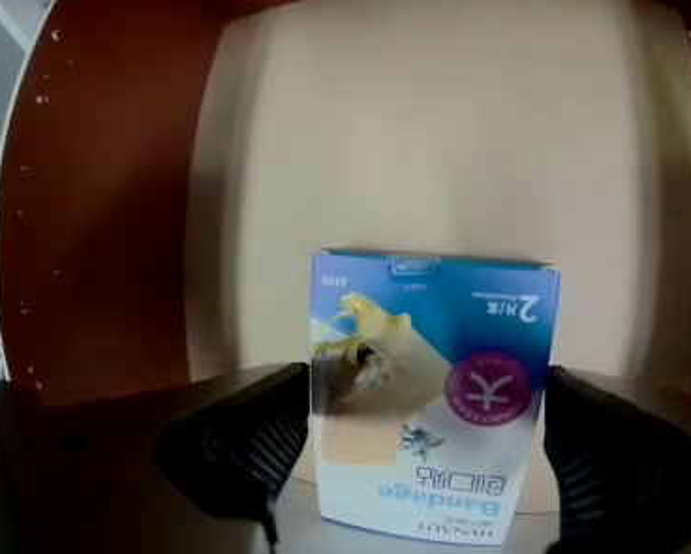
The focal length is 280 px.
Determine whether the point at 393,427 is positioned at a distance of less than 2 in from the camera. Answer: no
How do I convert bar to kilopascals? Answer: Multiply the value in bar by 100 to get kilopascals.
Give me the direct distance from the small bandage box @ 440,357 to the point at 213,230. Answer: 5.5 in
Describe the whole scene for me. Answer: A blue and white bandage box is held between two black gripper fingers, with its printing upside down in the view. It has a frog picture and a round purple badge on the front. Behind it is a plain pale surface, with a reddish-brown area along the left side.
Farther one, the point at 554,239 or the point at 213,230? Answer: the point at 213,230
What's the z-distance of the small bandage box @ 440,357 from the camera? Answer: 3.4 in
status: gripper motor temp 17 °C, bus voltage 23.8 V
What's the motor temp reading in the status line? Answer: 17 °C
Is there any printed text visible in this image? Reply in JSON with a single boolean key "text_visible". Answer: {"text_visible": true}
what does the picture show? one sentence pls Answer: A wrist camera view of a gripper holding a blue and white box of bandages in front of a pale surface.
